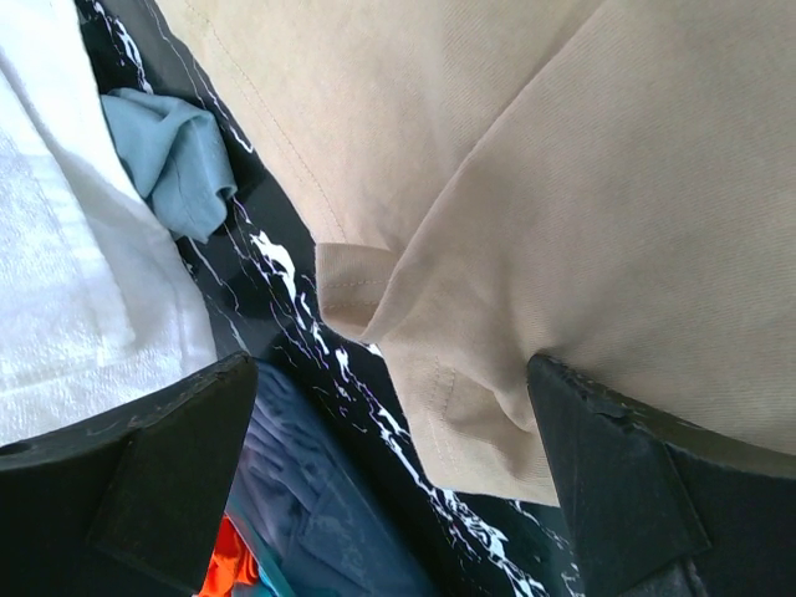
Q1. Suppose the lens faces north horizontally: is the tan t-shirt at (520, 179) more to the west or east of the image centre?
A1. East

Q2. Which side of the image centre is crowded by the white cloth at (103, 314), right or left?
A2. Left

